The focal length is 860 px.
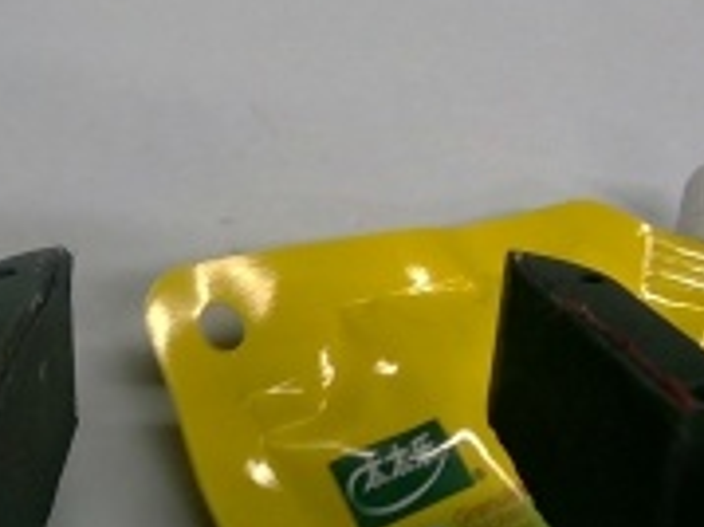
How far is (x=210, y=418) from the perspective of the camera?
0.371 ft

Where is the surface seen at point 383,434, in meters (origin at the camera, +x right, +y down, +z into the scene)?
(0.004, 0.024, 0.120)

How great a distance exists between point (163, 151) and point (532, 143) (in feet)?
0.304

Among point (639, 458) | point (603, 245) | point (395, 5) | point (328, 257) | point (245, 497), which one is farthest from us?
point (395, 5)

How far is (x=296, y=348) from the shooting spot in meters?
0.123

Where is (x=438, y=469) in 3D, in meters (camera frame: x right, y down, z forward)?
(0.010, 0.026, 0.111)

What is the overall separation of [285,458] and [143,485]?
0.065 ft

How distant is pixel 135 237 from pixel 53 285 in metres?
0.050

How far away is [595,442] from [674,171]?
0.159 metres

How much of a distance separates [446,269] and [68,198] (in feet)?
0.199

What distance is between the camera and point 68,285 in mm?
91

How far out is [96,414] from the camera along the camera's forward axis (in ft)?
0.380

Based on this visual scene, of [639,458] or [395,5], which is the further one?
[395,5]

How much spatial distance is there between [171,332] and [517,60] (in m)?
0.134

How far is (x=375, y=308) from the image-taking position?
132 millimetres

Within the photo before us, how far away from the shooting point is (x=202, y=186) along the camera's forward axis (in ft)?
0.481

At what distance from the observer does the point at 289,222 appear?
153 mm

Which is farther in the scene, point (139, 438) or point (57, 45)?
point (57, 45)

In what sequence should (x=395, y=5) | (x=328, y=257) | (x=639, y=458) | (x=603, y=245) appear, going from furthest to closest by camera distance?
(x=395, y=5) → (x=603, y=245) → (x=328, y=257) → (x=639, y=458)

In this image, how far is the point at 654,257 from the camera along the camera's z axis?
0.176 meters

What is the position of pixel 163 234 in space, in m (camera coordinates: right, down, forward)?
(-0.031, -0.005, 0.137)

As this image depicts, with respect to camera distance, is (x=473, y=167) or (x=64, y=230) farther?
(x=473, y=167)

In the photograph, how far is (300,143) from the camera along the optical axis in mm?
164
